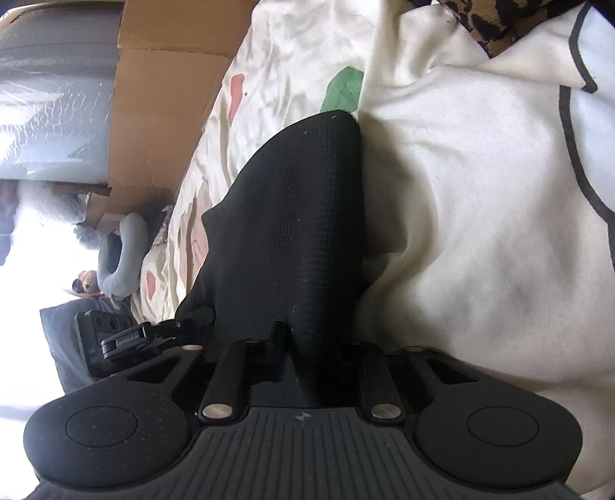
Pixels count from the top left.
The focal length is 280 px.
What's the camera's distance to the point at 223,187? 12.5 in
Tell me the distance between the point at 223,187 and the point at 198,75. 10.5 in
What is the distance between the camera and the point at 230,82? 13.5 in
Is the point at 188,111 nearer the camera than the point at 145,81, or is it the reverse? the point at 145,81
